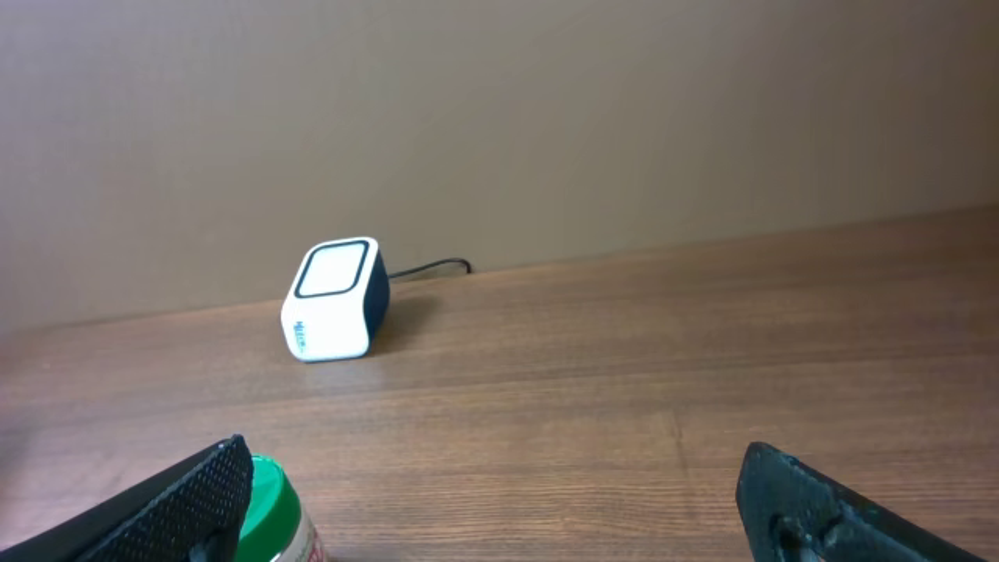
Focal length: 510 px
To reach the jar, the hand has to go left.
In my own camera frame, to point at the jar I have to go down.
